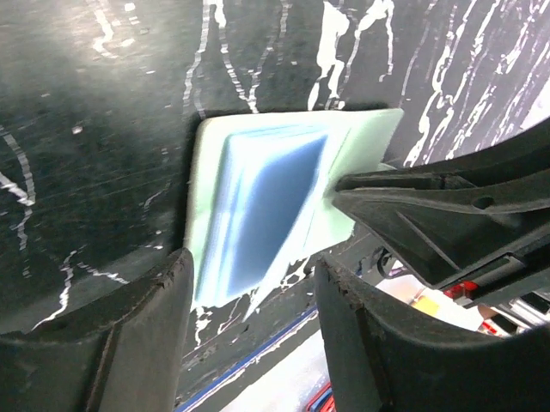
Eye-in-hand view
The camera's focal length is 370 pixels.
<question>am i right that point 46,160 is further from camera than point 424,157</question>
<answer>nope</answer>
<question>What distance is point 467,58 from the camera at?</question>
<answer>29.1 cm</answer>
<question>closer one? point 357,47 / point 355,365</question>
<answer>point 355,365</answer>
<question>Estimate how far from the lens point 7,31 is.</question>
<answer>8.3 cm</answer>
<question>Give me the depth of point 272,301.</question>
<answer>28.1 cm</answer>
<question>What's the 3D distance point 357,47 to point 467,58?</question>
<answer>15.6 cm</answer>
